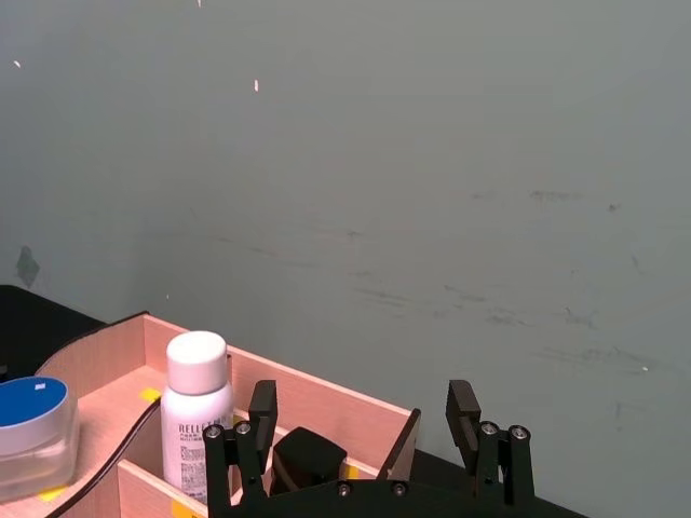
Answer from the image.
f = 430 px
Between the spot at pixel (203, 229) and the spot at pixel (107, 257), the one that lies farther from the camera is the spot at pixel (107, 257).
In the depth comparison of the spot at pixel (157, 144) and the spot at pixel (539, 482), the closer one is the spot at pixel (539, 482).
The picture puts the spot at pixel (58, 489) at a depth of 275 mm.
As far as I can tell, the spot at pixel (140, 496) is 267 mm from the camera.
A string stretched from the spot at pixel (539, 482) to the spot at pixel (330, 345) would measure 252 mm.
